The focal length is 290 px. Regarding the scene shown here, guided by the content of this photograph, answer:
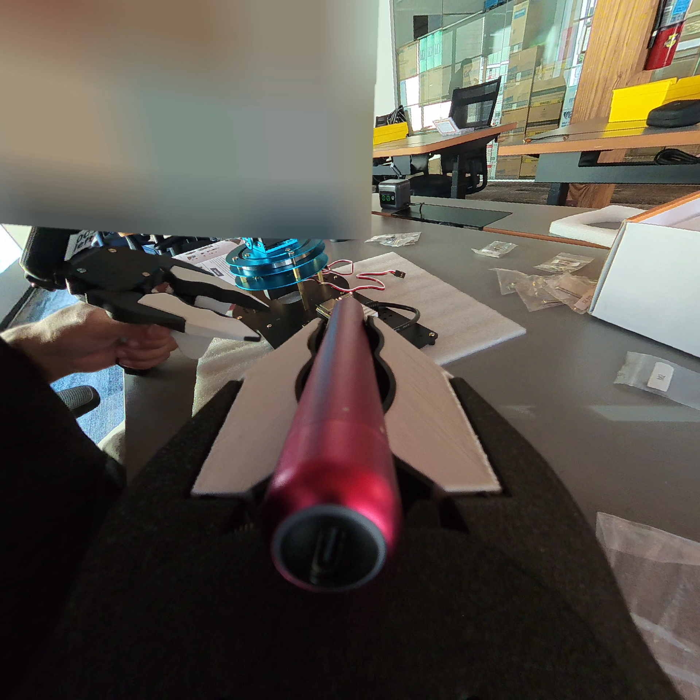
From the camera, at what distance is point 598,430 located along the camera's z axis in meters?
0.190

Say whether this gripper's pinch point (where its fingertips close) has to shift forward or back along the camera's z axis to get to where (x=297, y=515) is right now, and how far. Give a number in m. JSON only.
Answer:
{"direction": "back", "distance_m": 0.111}

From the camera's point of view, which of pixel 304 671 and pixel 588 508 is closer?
pixel 304 671

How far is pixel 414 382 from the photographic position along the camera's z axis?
0.093 meters

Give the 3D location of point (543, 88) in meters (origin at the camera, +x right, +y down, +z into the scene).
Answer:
(2.141, -2.892, 3.251)

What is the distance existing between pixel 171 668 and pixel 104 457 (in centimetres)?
27.8

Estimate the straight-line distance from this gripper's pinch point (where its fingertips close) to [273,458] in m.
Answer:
0.094

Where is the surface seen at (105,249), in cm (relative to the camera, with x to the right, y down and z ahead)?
(-22.6, -9.2, 27.1)

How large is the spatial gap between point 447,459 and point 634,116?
68.00 inches

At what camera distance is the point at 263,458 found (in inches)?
2.73

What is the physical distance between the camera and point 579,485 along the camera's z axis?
166 millimetres

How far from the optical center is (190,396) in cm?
28.5

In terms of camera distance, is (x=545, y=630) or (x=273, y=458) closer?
(x=545, y=630)

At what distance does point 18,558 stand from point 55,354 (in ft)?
0.570

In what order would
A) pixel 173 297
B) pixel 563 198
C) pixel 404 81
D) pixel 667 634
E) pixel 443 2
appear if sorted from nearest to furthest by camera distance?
pixel 667 634 → pixel 173 297 → pixel 563 198 → pixel 443 2 → pixel 404 81

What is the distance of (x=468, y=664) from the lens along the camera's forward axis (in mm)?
39

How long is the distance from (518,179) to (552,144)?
3460mm

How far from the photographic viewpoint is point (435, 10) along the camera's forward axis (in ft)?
12.671

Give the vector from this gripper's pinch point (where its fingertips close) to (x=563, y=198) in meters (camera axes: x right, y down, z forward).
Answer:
(1.001, -0.695, 1.222)

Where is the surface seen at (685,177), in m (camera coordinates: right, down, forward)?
(0.955, -0.491, 0.836)

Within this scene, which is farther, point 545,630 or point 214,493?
point 214,493

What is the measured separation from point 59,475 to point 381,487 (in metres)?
0.260

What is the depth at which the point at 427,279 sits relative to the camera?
39.4 cm

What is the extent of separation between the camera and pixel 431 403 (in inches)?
3.33

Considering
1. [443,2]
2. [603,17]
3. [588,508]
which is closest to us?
[588,508]

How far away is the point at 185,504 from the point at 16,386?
0.873ft

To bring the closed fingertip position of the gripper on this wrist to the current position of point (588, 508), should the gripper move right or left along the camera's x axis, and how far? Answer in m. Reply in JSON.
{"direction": "right", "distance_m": 0.128}
